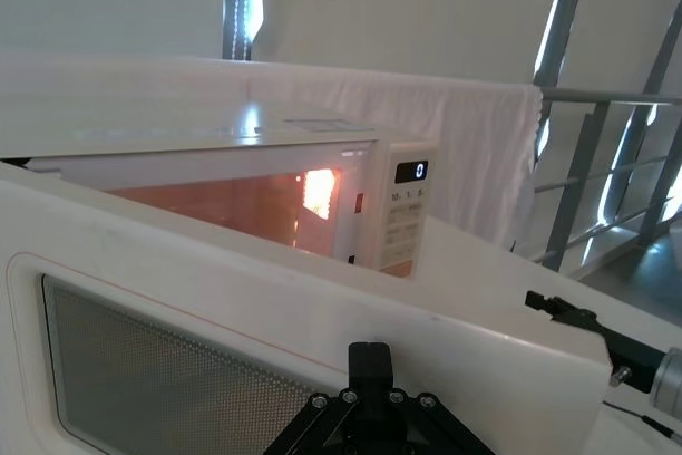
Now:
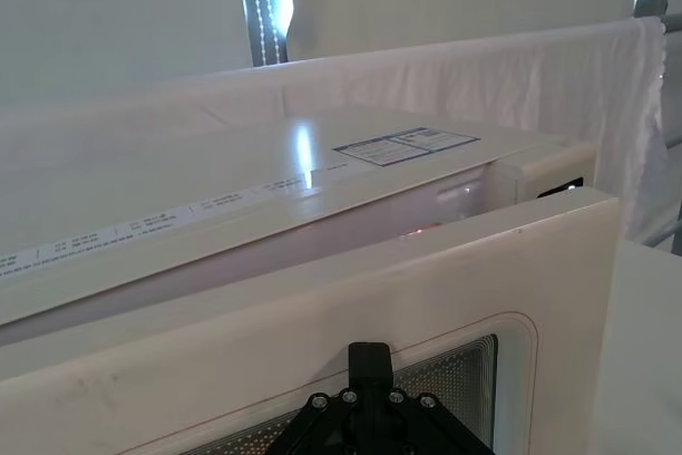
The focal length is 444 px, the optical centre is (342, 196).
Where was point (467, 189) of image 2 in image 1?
[360, 152]
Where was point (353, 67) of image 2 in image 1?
[303, 75]
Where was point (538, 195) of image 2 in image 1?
[398, 164]
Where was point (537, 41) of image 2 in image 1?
[444, 85]
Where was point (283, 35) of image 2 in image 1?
[250, 39]
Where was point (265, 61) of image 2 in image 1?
[234, 57]
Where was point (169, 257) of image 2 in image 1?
[195, 145]
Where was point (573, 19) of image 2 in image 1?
[484, 76]
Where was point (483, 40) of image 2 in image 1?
[403, 76]
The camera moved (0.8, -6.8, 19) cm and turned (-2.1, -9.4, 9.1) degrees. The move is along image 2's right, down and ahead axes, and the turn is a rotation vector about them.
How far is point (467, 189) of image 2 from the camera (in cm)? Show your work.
Match in image 1: (360, 152)
Lens distortion: small
Corrected for the turn = (360, 152) rotated by (2.1, 9.4, -9.1) degrees = (425, 126)
Shift in y = 126 - 189 = -63 px
Pixels from centre = 126 - 196 = -70 px
Depth = (focal length * move down - pixels from centre * move ahead) / shift = (444 * (-6.8) - (-70) * 19) / (-63) = (-3019.2 - (-1330)) / (-63) = -1689.2 / (-63) = 26.8 cm
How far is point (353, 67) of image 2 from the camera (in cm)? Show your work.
Match in image 1: (303, 75)
Lens distortion: small
Corrected for the turn = (303, 75) rotated by (2.1, 9.4, -9.1) degrees = (356, 60)
Shift in y = 60 - 67 = -7 px, too small to triangulate
Estimated depth ~ 59.7 cm
